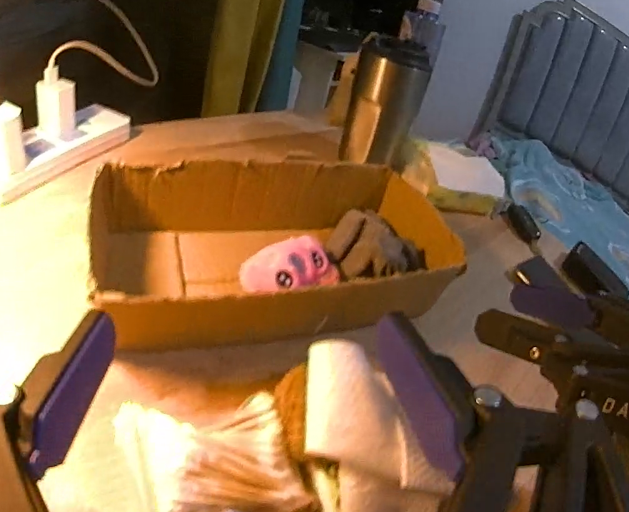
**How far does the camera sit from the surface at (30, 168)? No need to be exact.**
~28 centimeters

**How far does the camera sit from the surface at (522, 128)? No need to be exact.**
~181 centimeters

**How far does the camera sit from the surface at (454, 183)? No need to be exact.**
~42 centimeters

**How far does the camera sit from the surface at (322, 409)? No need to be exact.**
~17 centimeters

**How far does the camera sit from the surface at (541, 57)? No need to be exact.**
~156 centimeters

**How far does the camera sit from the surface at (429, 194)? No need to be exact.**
~43 centimeters

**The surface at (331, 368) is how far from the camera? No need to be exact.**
~18 centimeters

